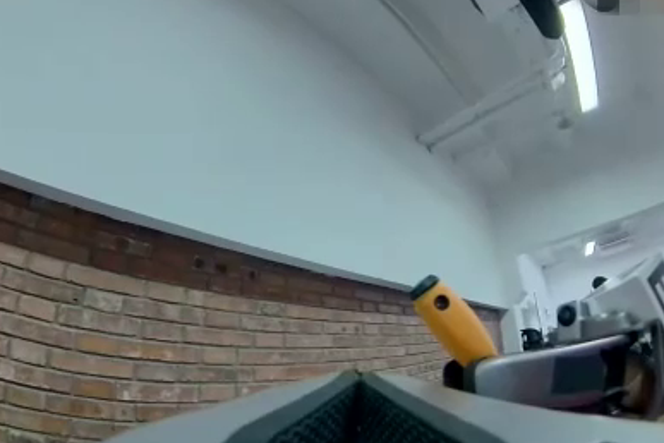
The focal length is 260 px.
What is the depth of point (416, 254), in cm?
156.1
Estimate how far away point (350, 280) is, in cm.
128.9
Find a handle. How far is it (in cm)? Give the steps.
Pixel: (445, 320)
Endpoints: (434, 337), (471, 309)
Span in pixels = √((471 − 434)² + (337 − 309)²) = 46 px
Actual span ≈ 2.6 cm
Distance = focal length × actual span / span in pixels = 260 × 2.6 / 46 = 14.7 cm
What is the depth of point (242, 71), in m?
0.979
